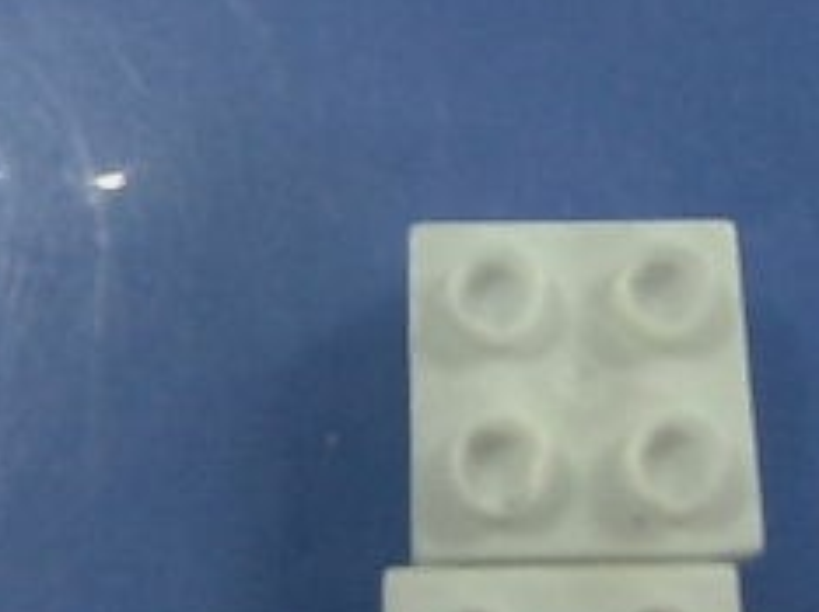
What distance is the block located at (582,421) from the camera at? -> 15.1 cm.
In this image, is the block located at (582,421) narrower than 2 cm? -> No.
